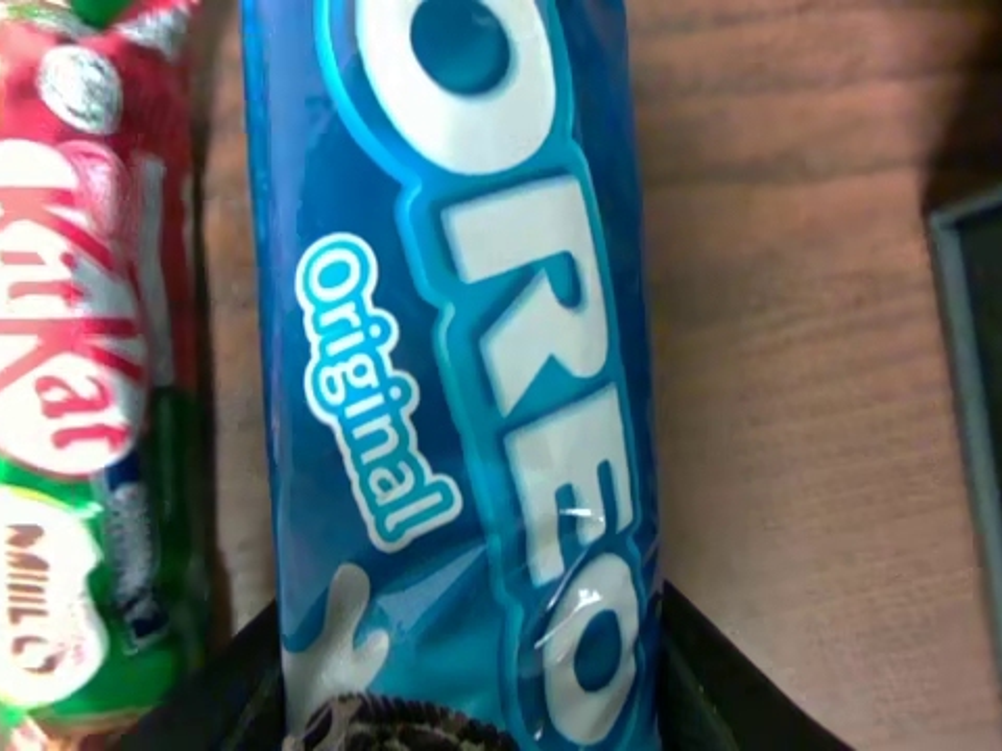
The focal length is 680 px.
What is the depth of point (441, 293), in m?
0.07
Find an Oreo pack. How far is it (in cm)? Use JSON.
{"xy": [451, 217], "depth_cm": 6.7}
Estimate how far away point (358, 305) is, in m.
0.07
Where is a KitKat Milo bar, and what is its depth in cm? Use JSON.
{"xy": [76, 574], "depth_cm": 8.4}
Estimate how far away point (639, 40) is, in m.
0.11
